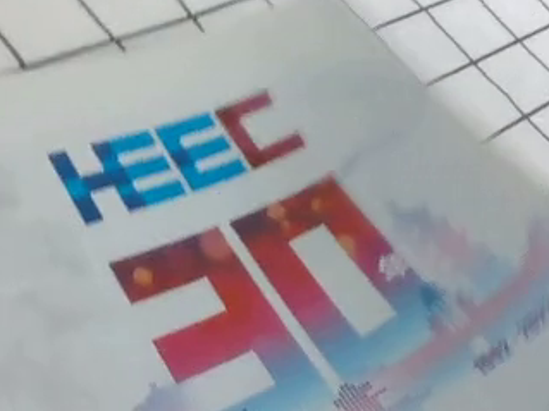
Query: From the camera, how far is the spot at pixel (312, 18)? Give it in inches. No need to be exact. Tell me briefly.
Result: Its depth is about 23 in.
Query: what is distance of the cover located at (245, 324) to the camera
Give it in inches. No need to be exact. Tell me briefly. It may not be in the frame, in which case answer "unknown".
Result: The cover located at (245, 324) sits about 16 in away.
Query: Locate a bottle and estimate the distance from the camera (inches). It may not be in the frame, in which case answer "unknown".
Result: unknown
